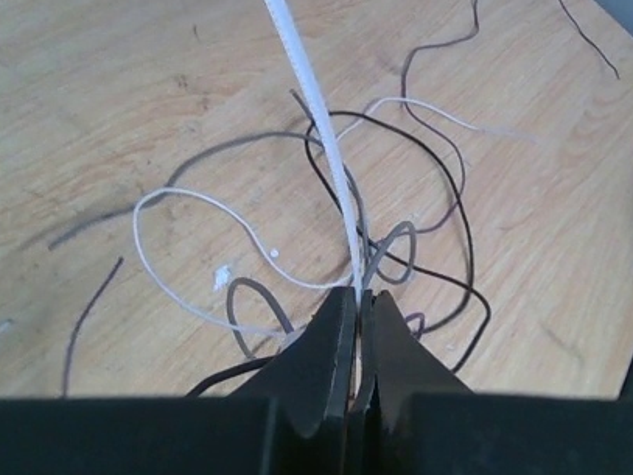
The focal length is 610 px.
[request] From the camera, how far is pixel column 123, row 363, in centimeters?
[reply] Approx. 30 centimeters
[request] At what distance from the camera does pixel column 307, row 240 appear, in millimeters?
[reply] Approx. 367 millimeters
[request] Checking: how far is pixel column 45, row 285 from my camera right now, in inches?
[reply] Approx. 12 inches
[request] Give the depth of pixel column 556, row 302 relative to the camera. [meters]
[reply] Approx. 0.42 meters
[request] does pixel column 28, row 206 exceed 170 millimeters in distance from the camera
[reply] Yep
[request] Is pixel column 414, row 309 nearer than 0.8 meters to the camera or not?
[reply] Yep
